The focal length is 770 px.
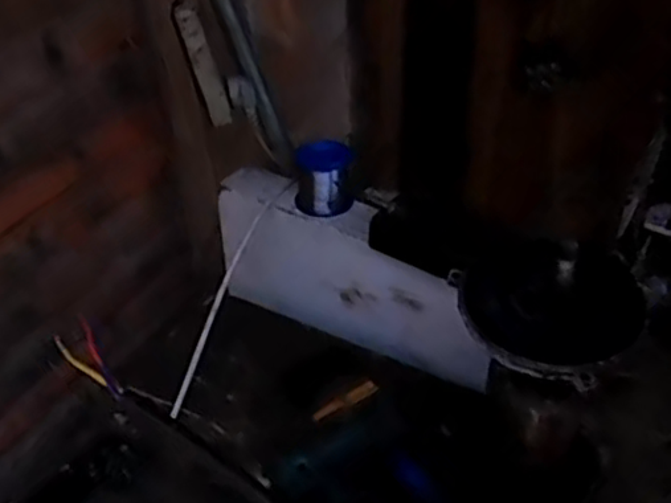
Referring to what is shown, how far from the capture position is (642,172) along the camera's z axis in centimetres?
195.0

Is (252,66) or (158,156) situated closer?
(252,66)

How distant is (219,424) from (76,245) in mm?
318

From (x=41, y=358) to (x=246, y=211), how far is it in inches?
12.63

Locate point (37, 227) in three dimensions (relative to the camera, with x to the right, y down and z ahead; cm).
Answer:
(-34.4, -2.8, 88.4)

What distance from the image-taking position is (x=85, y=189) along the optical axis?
0.94 metres

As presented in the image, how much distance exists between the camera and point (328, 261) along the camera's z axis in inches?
34.30

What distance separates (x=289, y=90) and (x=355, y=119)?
18.4cm

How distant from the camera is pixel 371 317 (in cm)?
87.4

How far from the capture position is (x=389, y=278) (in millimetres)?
826

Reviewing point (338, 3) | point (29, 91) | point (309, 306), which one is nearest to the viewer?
point (29, 91)

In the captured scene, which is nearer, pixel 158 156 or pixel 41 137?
pixel 41 137

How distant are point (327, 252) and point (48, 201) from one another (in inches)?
13.07

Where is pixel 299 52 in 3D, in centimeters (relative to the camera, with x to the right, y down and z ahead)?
(-4.3, -24.1, 93.5)

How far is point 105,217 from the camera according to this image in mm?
985

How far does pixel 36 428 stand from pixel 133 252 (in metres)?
0.26

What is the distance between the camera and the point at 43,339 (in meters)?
0.93

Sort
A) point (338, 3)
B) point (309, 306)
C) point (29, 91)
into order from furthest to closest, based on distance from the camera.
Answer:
point (338, 3) > point (309, 306) > point (29, 91)

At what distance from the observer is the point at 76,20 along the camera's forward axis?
2.808 ft

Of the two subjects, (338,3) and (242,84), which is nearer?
(242,84)

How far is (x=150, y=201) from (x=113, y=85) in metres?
0.18

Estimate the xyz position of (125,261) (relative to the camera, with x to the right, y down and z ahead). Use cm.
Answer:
(-28.6, 1.3, 104.1)

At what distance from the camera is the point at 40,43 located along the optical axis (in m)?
0.82
